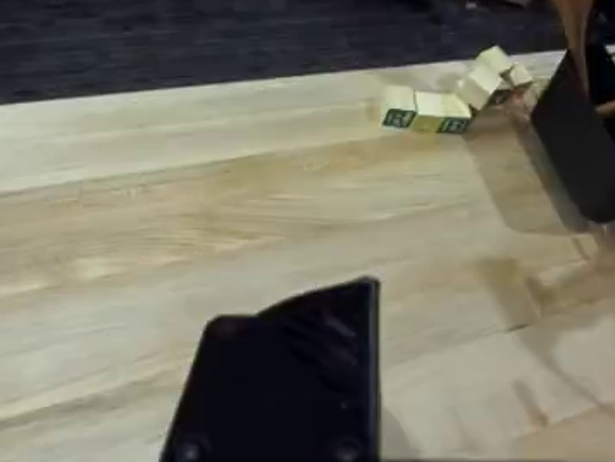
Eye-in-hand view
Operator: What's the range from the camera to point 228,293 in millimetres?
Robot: ~541 millimetres
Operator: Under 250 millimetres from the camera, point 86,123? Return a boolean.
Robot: False
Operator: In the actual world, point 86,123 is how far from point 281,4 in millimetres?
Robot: ~1450 millimetres
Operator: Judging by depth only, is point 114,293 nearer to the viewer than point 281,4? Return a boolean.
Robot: True
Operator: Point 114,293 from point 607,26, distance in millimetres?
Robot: ~2079 millimetres
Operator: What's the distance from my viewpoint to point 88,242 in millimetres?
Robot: ~540 millimetres
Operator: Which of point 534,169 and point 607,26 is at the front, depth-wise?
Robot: Point 534,169
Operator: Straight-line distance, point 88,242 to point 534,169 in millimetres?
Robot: ~452 millimetres
